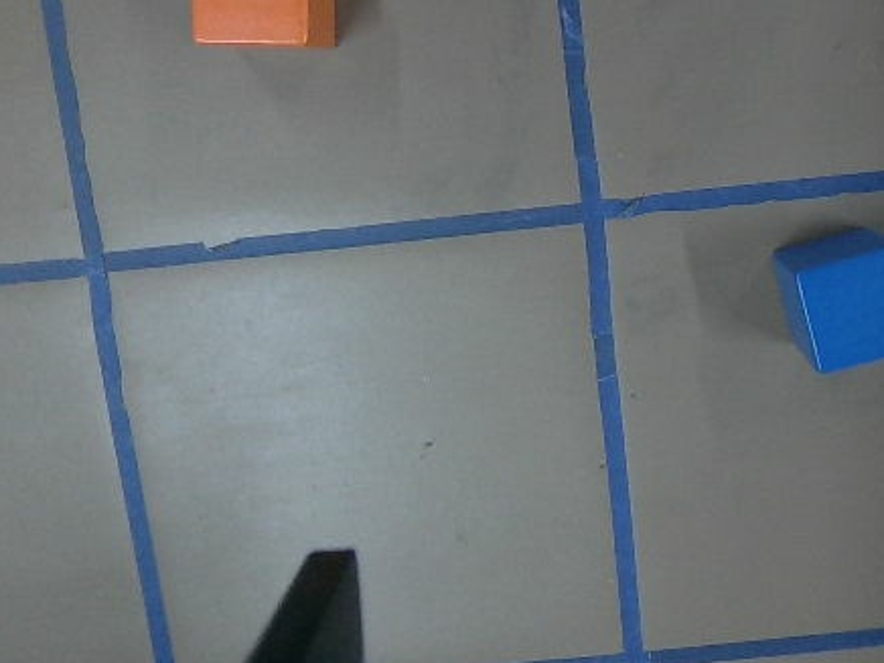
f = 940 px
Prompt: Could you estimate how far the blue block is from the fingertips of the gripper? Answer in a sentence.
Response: I'd put it at 27.5 cm.

